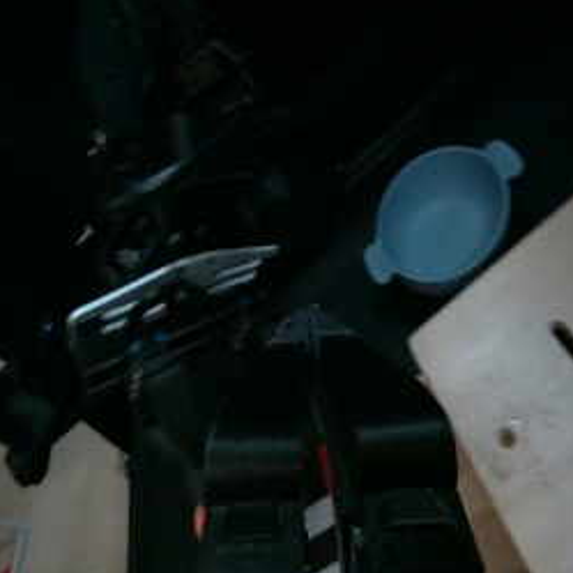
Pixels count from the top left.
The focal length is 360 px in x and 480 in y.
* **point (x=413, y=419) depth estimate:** 7.4 cm.
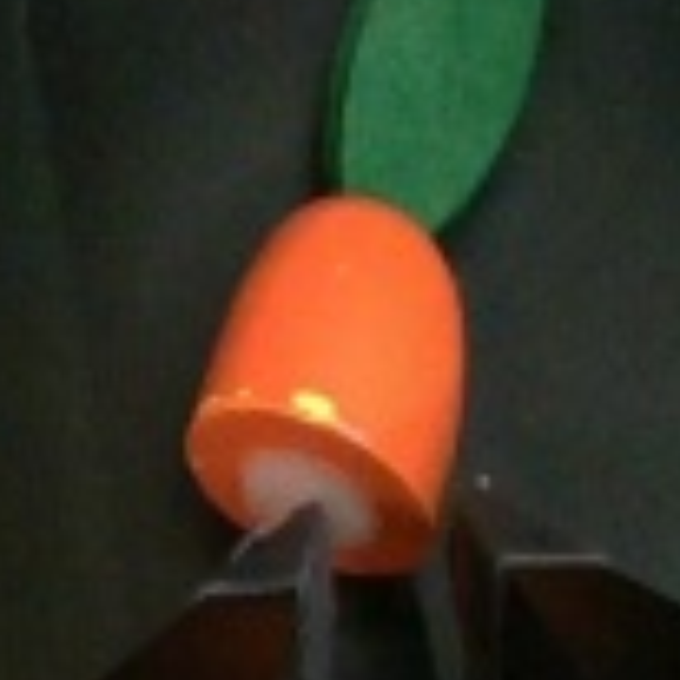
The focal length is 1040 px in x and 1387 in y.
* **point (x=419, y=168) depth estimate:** 17.1 cm.
